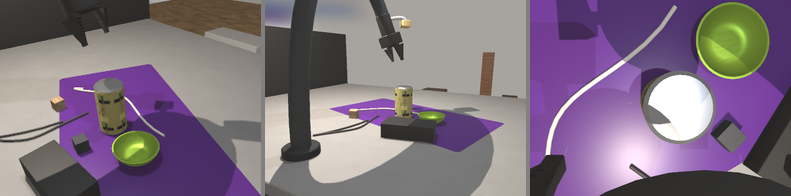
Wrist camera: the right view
the depth at the block at column 728, row 136? Answer in cm. A rough figure will do. Say it as you would aloud.
thirty-two centimetres
Am I right that the bowl at column 732, row 40 is closer to the camera than the can at column 679, row 107, or not?
nope
What's the distance from my viewpoint to the spot at pixel column 737, row 19? Answer in cm. A rough figure will do. Say it as you would aloud.
thirty-four centimetres
Let me check the distance from the block at column 728, row 136 to the spot at pixel column 579, row 116. Answer in cm. A rough figure will do. Say it as you would aloud.
twenty centimetres
What's the distance to the spot at pixel column 766, row 175 from the camera position? Answer in cm. A rough figure will do. Say it as you would aloud.
thirty-one centimetres
